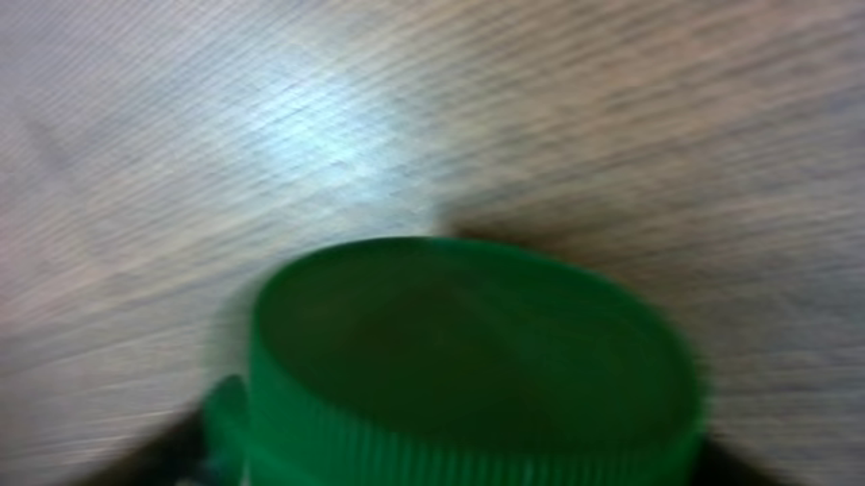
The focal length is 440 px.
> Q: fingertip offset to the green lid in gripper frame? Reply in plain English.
The move that takes the tool tip to the green lid, in its own frame, is 0.5 cm right, 2.7 cm up and 2.0 cm back.
